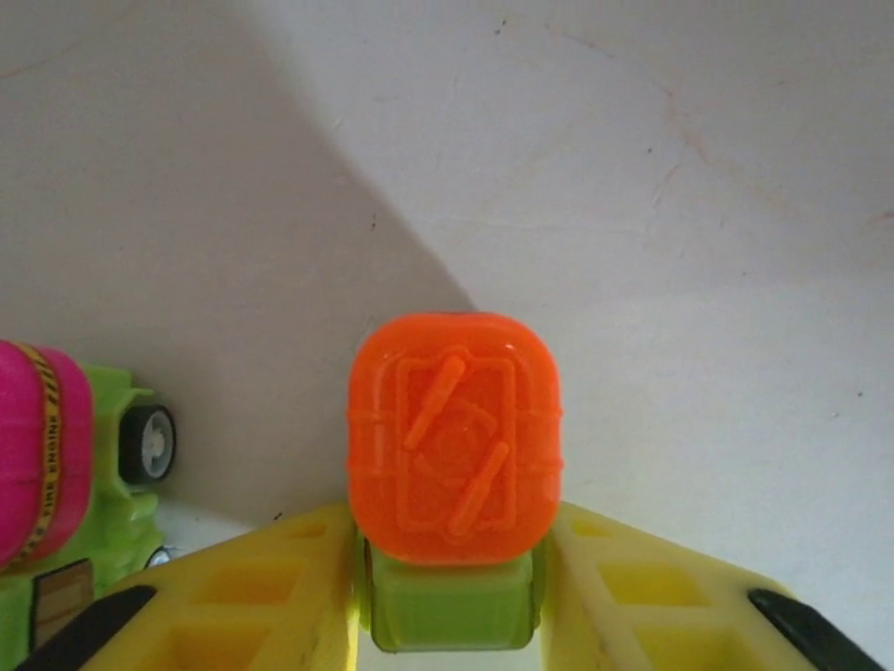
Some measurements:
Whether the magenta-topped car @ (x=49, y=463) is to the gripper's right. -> No
